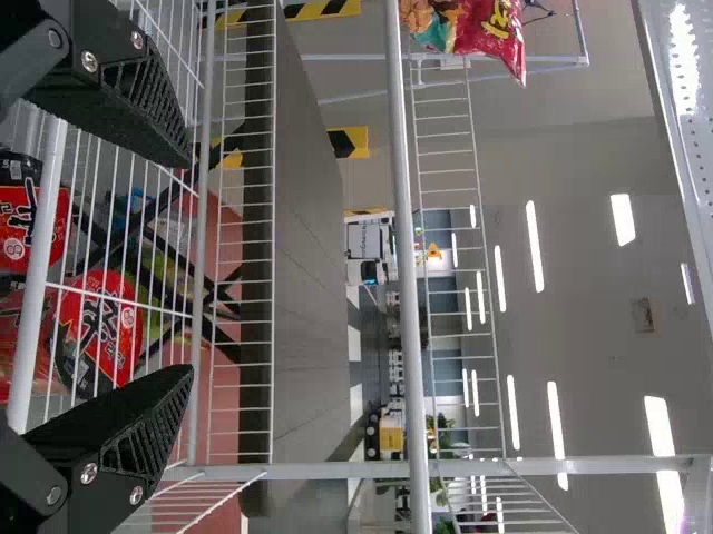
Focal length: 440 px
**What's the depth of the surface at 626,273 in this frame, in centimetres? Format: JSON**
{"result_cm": 240.0}

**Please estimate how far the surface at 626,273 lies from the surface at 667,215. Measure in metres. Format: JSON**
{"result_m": 0.375}

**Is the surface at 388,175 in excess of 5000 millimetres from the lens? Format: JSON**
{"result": false}

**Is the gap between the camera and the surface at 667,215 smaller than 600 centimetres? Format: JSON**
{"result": true}

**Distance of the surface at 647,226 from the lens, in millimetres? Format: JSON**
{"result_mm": 2375}

